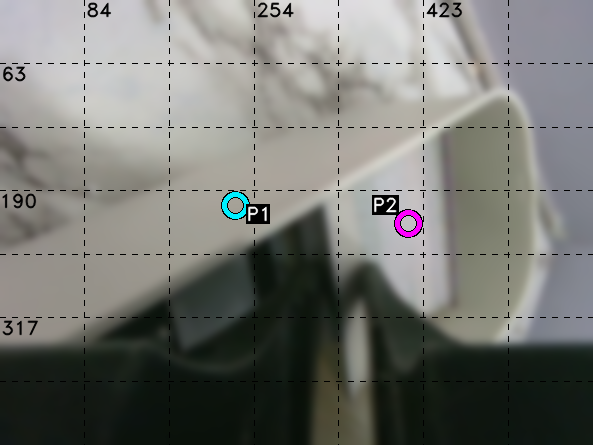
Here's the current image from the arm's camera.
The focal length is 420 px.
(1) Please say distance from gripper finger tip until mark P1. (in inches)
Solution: 2.2 inches
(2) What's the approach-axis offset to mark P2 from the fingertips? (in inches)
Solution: 1.0 inches
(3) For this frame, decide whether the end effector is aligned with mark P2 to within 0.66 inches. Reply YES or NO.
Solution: NO
